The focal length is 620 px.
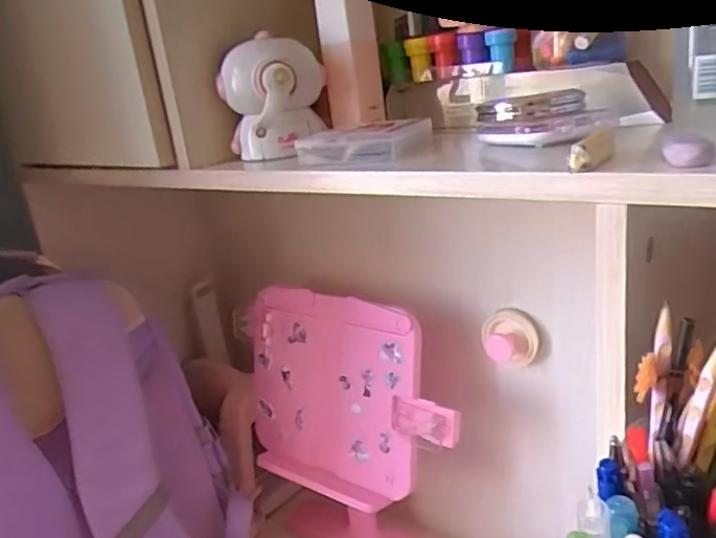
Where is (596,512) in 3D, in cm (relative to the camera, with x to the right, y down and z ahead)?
(9.4, 9.6, 24.0)

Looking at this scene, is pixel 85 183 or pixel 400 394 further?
pixel 85 183

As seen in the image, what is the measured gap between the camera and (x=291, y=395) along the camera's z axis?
2.270 ft

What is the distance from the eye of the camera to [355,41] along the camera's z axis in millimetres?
496

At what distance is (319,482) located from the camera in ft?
2.22

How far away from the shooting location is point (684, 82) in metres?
0.41

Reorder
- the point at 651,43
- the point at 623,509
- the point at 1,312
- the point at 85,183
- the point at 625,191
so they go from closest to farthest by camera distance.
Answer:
the point at 623,509 → the point at 625,191 → the point at 651,43 → the point at 1,312 → the point at 85,183

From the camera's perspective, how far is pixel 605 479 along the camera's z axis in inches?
9.73

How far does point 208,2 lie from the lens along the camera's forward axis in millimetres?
507

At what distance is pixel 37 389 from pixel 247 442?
0.861 ft

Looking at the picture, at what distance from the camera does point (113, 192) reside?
2.643ft

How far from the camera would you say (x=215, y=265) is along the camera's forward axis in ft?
2.80

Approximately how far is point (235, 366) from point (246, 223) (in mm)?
206

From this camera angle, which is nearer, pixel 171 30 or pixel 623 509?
pixel 623 509

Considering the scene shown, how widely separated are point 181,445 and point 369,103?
0.40 meters

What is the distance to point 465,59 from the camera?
0.49m

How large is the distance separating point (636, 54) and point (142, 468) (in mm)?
560

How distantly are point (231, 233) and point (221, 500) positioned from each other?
0.32 meters

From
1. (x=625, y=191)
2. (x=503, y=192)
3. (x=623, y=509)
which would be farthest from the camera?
(x=503, y=192)

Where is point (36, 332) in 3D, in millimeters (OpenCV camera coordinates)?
(-296, 58, 594)

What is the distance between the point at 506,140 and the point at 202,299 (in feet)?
1.80

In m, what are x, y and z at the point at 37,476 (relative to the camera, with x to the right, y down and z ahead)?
(-0.313, 0.203, 0.630)
